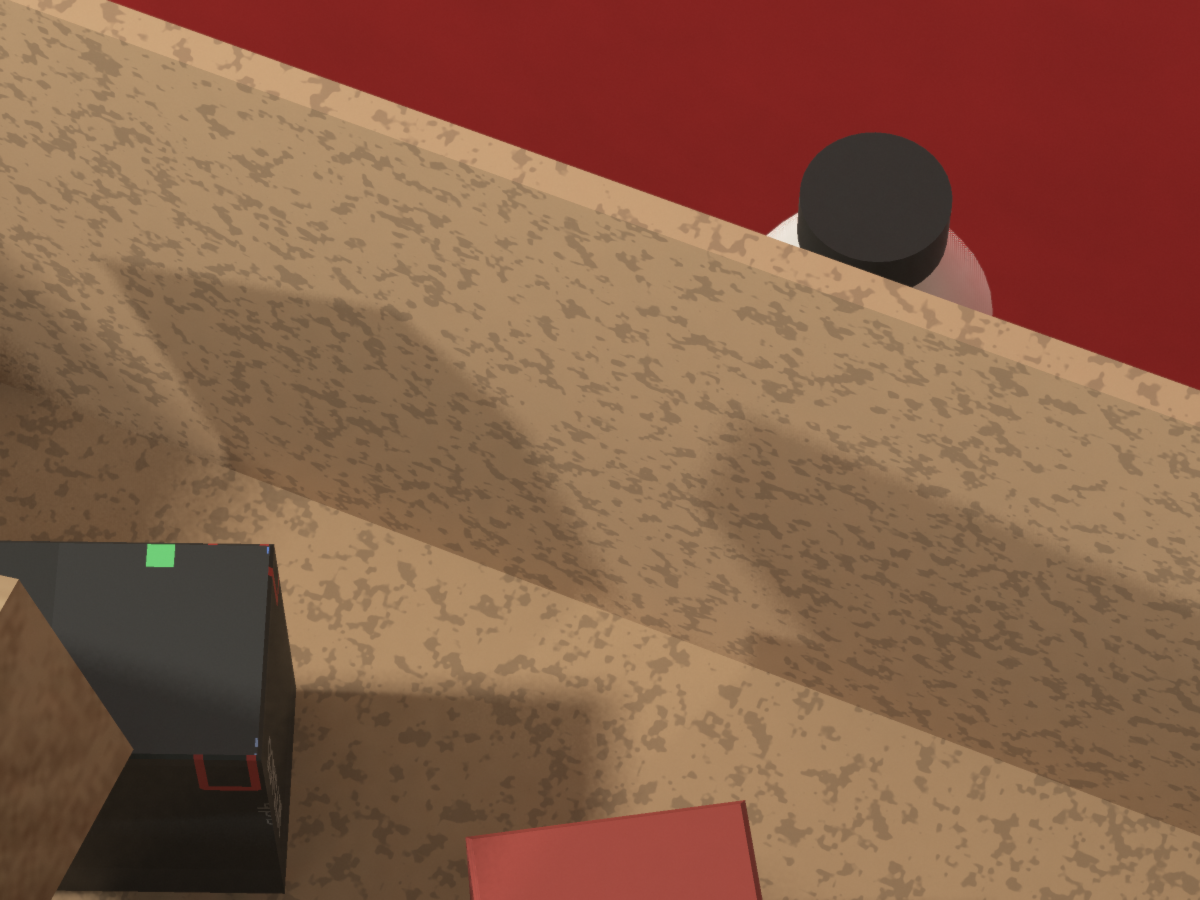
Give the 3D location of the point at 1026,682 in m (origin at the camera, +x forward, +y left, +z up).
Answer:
(0.874, -0.089, -0.049)

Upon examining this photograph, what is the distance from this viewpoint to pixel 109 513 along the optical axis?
941mm

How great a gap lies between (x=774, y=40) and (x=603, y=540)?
0.41 meters

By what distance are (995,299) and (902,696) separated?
459mm

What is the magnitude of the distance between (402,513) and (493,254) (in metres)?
0.13

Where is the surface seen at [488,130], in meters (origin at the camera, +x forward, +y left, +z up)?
(1.400, 0.037, 0.107)

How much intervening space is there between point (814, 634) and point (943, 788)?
4.6 centimetres

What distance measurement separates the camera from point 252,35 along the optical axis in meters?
1.42

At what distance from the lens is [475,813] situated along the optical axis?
90.5cm

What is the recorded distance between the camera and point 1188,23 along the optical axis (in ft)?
3.87

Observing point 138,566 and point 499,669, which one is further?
point 499,669

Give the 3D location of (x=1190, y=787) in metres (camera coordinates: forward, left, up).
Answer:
(0.885, -0.125, -0.071)

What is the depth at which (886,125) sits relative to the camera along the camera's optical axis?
1.29m

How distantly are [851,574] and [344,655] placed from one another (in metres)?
0.12

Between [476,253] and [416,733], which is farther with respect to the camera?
[416,733]

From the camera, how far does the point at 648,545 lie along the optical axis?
89.2cm

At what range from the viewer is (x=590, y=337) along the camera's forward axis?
32.48 inches

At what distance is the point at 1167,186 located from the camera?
1250mm

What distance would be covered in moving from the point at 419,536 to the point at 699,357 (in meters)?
0.14

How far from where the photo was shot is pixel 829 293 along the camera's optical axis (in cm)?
77.4
